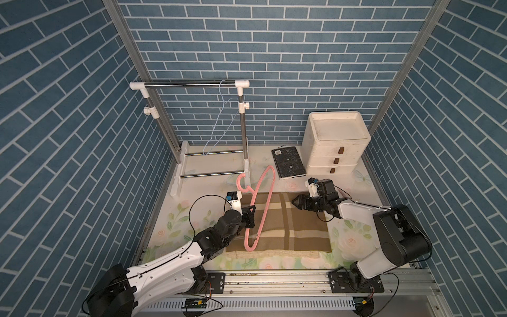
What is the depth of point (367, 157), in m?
1.240
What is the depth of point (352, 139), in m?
0.916
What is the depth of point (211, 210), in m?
0.947
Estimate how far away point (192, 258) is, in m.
0.534
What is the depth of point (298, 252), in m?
0.814
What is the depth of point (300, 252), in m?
0.817
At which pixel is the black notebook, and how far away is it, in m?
(289, 163), 1.112 m
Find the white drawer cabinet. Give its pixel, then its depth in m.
(334, 142), 0.904 m
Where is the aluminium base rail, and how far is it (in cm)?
(236, 293), 73.4 cm
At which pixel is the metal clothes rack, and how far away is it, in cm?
(181, 152), 114.2 cm
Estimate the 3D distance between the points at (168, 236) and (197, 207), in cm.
17.0
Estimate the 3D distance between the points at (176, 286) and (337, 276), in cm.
58.4
